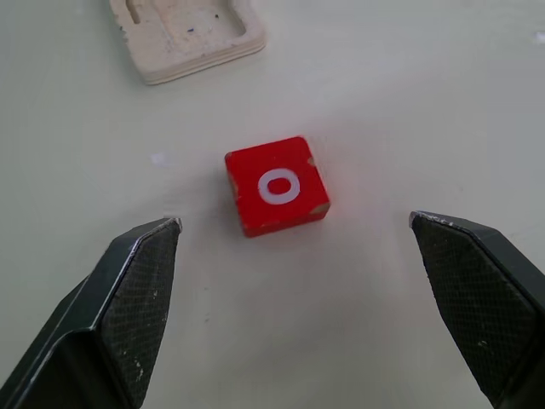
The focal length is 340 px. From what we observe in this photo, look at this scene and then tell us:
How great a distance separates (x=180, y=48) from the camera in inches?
6.04

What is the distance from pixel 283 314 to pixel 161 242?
0.05 m

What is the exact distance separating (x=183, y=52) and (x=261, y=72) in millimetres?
37

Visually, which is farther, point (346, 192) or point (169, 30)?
point (169, 30)

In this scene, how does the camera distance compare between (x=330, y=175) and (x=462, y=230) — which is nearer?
(x=462, y=230)

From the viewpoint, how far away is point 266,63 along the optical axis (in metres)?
0.15

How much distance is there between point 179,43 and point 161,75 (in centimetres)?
2.0

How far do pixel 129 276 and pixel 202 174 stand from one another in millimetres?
69

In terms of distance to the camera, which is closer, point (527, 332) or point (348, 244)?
point (527, 332)

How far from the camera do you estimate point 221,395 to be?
0.09 metres

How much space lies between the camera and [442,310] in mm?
84

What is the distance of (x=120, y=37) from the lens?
15.9 centimetres

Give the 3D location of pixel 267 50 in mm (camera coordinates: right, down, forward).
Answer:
(0, -72, 156)

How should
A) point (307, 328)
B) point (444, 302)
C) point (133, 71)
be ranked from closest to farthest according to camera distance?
1. point (444, 302)
2. point (307, 328)
3. point (133, 71)

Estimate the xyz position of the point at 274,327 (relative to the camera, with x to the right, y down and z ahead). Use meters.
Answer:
(0.002, 0.039, 0.106)

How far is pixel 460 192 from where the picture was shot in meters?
0.12

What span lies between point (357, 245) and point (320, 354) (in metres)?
0.04

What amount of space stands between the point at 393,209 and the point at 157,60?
0.12 m

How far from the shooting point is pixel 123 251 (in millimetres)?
71

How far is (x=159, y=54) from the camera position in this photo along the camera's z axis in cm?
15.1

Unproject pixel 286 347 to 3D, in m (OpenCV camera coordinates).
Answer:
(0.006, 0.044, 0.102)

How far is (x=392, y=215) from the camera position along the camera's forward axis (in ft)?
0.40

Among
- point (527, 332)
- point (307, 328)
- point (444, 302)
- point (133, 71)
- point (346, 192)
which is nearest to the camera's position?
point (527, 332)
